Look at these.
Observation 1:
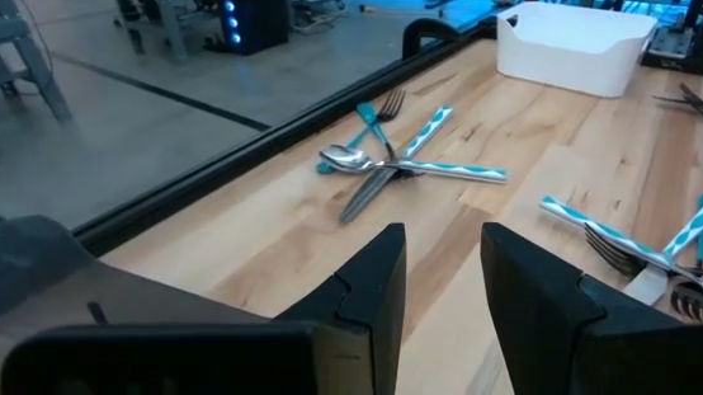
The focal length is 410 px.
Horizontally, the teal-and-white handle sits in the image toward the right.
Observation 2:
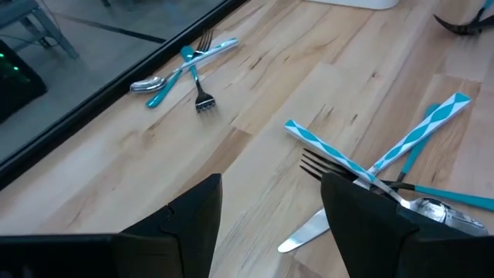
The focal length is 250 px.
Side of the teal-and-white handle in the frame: right.
